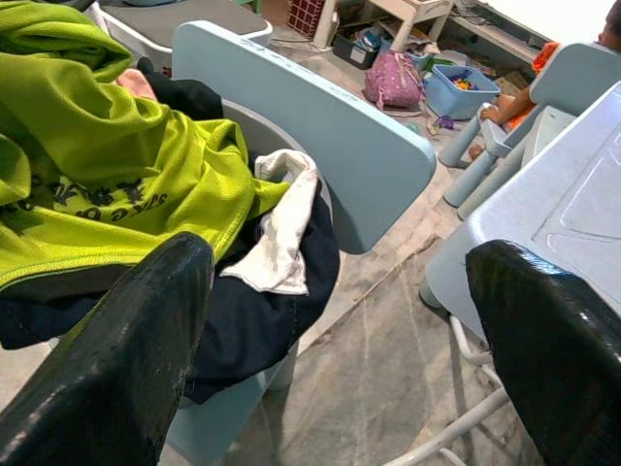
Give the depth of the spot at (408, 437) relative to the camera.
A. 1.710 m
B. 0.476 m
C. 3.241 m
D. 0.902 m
D.
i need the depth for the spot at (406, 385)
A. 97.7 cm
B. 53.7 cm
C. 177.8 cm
A.
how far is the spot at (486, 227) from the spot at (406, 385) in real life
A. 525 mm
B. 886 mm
B.
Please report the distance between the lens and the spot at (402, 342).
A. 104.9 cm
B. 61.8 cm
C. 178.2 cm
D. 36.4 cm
A.
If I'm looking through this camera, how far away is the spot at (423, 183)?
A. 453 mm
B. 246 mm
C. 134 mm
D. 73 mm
A.
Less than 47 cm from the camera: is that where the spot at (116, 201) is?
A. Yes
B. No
A.
